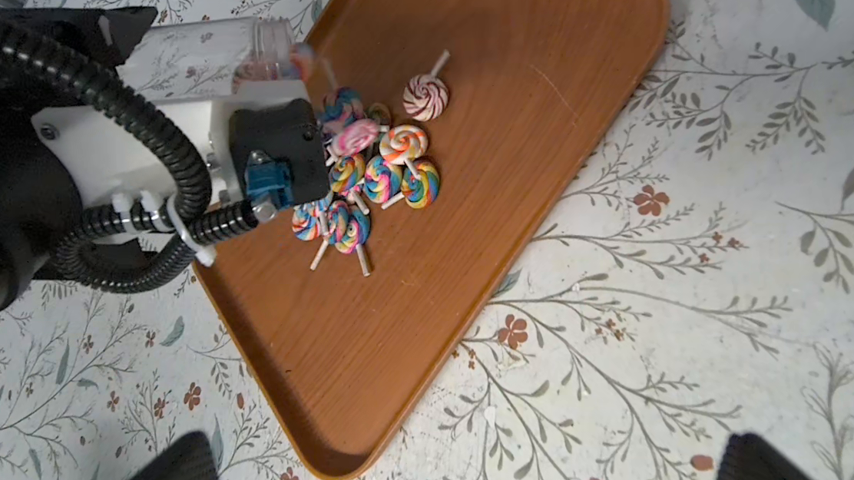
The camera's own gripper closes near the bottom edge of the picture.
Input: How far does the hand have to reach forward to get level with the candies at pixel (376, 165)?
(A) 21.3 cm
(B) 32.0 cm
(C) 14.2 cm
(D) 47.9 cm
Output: A
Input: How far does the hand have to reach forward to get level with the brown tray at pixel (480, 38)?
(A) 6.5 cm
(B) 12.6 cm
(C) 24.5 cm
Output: C
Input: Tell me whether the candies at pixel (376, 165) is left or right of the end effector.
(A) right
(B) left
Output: B
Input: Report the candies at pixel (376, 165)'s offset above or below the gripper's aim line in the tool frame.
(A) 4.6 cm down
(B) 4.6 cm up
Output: A
